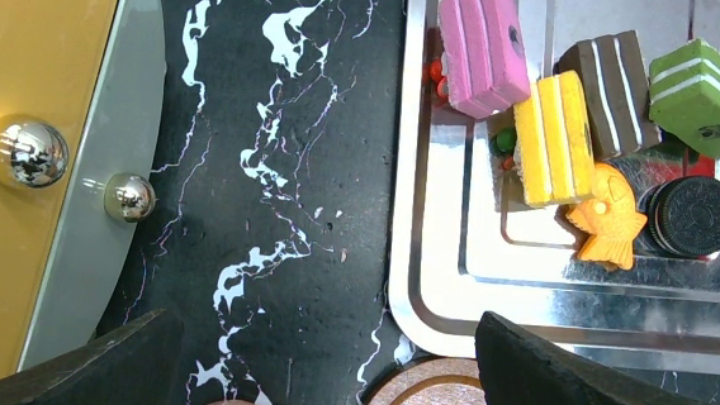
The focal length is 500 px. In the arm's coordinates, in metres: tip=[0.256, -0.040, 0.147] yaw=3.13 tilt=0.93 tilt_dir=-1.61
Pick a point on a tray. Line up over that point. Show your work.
Tray: at (443, 311)
Going straight down, the gripper lands at: (321, 305)
Error right in the image ≈ 0.069 m
Error up in the image ≈ -0.004 m
Image right, in the arm's axes = (cos(yaw), sin(yaw)) = (cos(3.13), sin(3.13)) = (-1.000, 0.012)
Image up, in the arm's axes = (-sin(yaw), cos(yaw)) = (-0.012, -1.000)
Move = error right × image right + error up × image up = 0.069 × (-1.000, 0.012) + (-0.004) × (-0.012, -1.000) = (-0.069, 0.005) m
Target = tip + move = (0.256, -0.040) + (-0.069, 0.005) = (0.187, -0.035) m
Length of the move = √((-0.069)² + 0.005²) = 0.069 m
Already lined up (within 0.02 m)? 0.069 ≥ 0.02, so no
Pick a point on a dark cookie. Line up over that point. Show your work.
Dark cookie: at (692, 217)
Going straight down, the gripper lands at: (321, 305)
Error right in the image ≈ 0.207 m
Error up in the image ≈ 0.049 m
Image right, in the arm's axes = (cos(yaw), sin(yaw)) = (cos(3.13), sin(3.13)) = (-1.000, 0.012)
Image up, in the arm's axes = (-sin(yaw), cos(yaw)) = (-0.012, -1.000)
Move = error right × image right + error up × image up = 0.207 × (-1.000, 0.012) + 0.049 × (-0.012, -1.000) = (-0.208, -0.047) m
Target = tip + move = (0.256, -0.040) + (-0.208, -0.047) = (0.048, -0.087) m
Length of the move = √((-0.208)² + (-0.047)²) = 0.213 m
Already lined up (within 0.02 m)? 0.213 ≥ 0.02, so no
